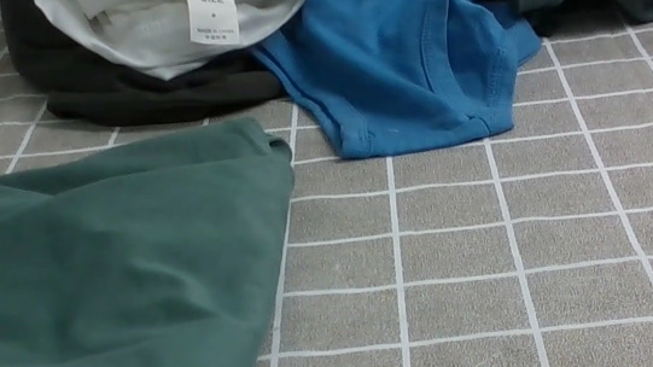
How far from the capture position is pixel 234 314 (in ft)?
1.28

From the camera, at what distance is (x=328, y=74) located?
1.953 ft

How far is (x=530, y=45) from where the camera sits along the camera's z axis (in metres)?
0.62

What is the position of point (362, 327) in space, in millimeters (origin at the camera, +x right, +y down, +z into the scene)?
(14, 54, 409)

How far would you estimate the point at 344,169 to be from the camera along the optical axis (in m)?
0.53

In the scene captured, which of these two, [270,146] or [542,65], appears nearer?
[270,146]

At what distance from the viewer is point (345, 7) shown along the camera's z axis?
60.9 cm

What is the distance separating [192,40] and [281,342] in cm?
22.7

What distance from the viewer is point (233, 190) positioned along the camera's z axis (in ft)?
1.45

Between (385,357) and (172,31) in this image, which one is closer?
(385,357)

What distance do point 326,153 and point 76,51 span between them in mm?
167

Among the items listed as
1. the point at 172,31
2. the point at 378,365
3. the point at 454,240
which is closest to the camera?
the point at 378,365

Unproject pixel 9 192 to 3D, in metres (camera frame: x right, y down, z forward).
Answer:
(-0.133, 0.004, 0.470)

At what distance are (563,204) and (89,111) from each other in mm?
270

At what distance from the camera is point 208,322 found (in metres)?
0.38

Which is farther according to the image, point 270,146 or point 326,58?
point 326,58

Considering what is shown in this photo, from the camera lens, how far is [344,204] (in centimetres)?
49.7

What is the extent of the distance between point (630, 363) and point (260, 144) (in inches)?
7.31

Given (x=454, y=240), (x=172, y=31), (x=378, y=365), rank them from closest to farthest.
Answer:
1. (x=378, y=365)
2. (x=454, y=240)
3. (x=172, y=31)

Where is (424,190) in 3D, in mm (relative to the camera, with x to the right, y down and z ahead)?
(45, 3, 500)

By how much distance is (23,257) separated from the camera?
0.42 metres

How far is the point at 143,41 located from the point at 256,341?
25.9cm

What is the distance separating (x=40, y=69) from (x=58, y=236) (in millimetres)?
238
